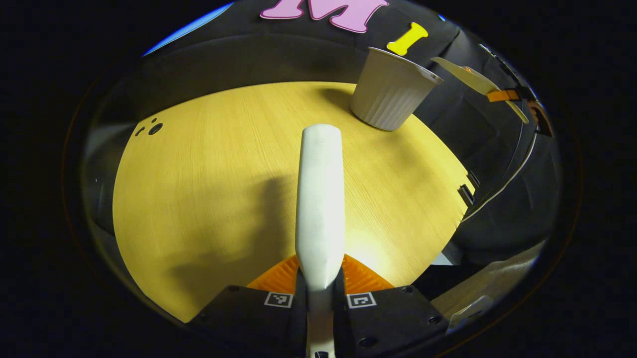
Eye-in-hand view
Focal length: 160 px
> Which is nearer in depth, point [356, 287] or point [316, 112]?
point [356, 287]
> I'm trying to figure out how much farther back point [316, 78] is than point [294, 272]. Any idea? I need it in cm. Roughly is fine. Just the number.
36
> Depth reading at point [354, 106]? I need it in cm. Roughly is fine. Just the number.
38
